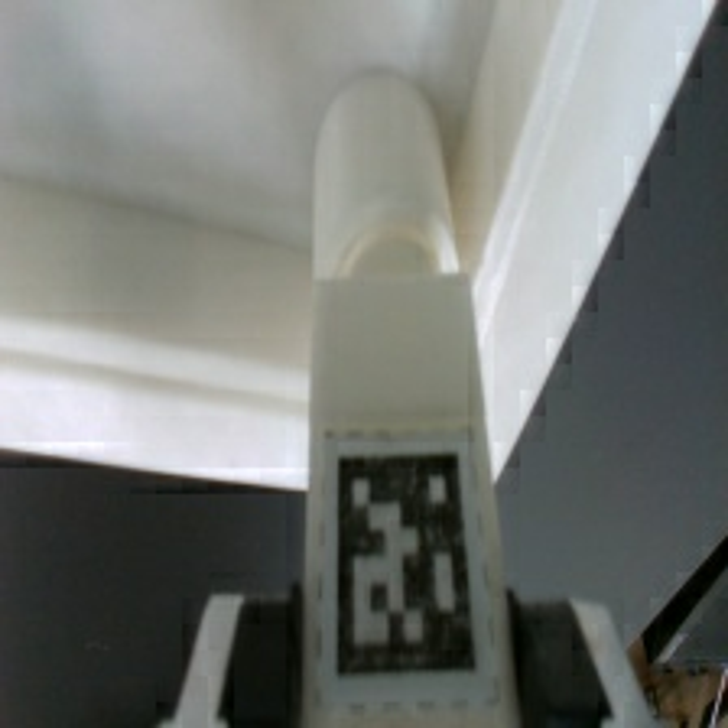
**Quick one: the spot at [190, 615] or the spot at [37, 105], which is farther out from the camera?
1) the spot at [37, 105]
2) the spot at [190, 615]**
2

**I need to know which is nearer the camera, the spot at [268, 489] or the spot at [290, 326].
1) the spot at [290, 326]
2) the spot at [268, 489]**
1

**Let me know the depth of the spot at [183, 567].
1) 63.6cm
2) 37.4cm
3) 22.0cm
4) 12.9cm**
3

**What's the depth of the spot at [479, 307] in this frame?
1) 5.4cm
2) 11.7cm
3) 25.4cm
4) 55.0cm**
2

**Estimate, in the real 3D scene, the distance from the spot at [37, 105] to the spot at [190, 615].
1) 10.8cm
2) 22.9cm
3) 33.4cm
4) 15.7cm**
4

